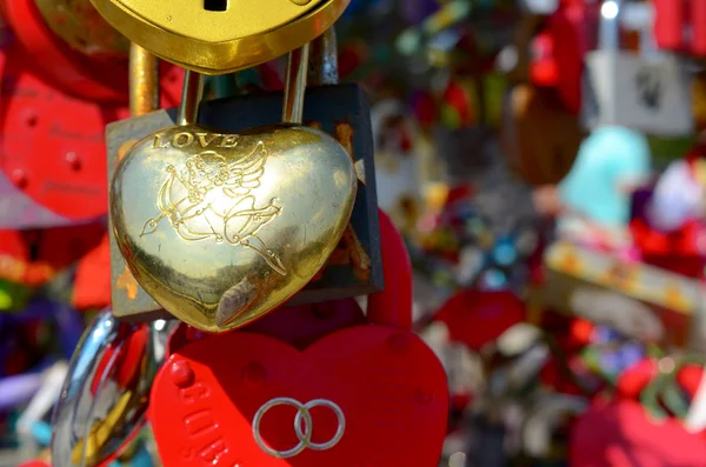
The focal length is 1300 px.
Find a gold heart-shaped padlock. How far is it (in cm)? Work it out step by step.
Pixel: (231, 209)
Edge pixels: (134, 275), (337, 141)
Apparent size = sqrt((337 - 134)**2 + (275 - 141)**2) = 243 px
Actual size ~ 4.7 cm
Depth = focal length * actual size / apparent size = 1300 * 4.7 / 243 = 25.1 cm
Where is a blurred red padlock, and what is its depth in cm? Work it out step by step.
Pixel: (480, 315)
Edge pixels: (437, 320), (525, 309)
Apparent size = sqrt((525 - 437)**2 + (320 - 309)**2) = 89 px
Actual size ~ 4.2 cm
Depth = focal length * actual size / apparent size = 1300 * 4.2 / 89 = 61.3 cm
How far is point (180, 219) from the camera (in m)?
0.248
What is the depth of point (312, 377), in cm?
28.8
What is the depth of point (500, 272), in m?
0.686
